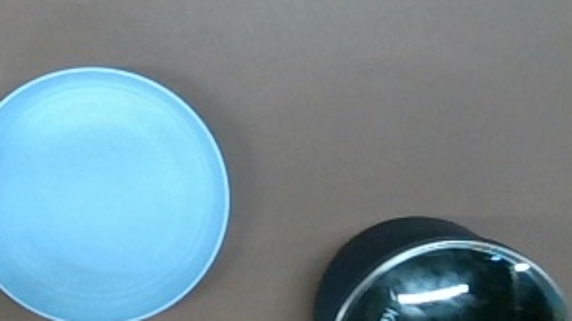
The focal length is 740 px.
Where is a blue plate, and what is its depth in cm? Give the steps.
Position in the image: (94, 197)
Edge pixels: (0, 103), (189, 292)
Size in the image = sqrt((189 - 0)**2 + (292 - 103)**2) = 267 px
Physical size ~ 19.9 cm
Distance = focal length * physical size / size in the image = 740 * 19.9 / 267 = 55.2 cm
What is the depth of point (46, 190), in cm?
56.2
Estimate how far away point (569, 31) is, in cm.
54.4
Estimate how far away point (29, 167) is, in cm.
55.7
